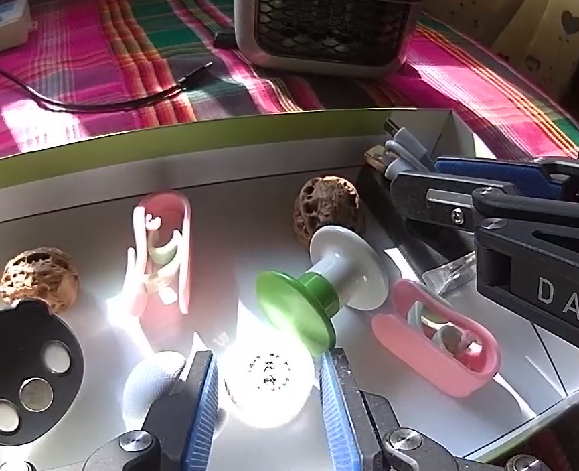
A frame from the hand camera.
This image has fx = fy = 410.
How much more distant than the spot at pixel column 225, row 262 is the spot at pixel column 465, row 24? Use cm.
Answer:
44.6 centimeters
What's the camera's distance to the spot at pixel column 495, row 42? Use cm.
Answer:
65.3 centimeters
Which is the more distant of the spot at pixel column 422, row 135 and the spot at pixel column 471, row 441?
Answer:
the spot at pixel column 422, row 135
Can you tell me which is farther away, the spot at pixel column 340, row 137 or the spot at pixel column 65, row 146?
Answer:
the spot at pixel column 340, row 137
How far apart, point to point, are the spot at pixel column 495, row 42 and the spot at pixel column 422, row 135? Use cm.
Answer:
64.2 centimeters
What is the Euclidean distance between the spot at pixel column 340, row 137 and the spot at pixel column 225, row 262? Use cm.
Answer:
7.8 centimeters
